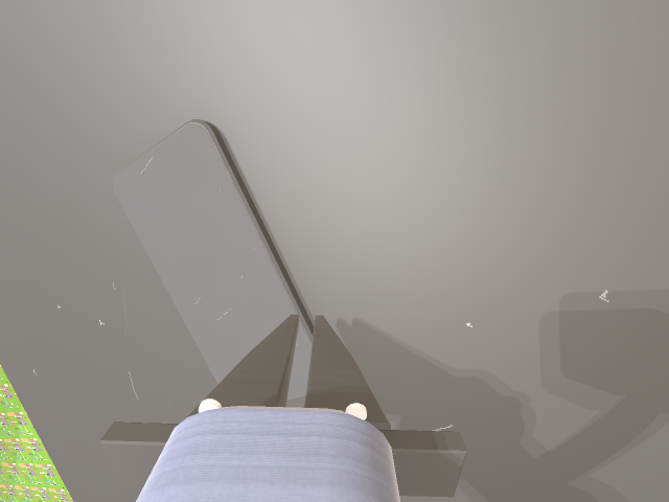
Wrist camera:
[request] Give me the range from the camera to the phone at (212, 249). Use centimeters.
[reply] 17.0
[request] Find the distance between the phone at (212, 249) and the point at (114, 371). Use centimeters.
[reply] 14.8
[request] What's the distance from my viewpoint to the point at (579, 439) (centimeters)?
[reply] 14.8
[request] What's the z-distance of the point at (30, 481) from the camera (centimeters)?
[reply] 177.2
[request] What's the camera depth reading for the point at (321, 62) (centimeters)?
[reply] 13.7
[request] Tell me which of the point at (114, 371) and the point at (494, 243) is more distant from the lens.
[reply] point at (114, 371)
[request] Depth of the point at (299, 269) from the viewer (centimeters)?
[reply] 16.7
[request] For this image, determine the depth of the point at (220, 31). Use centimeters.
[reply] 14.6
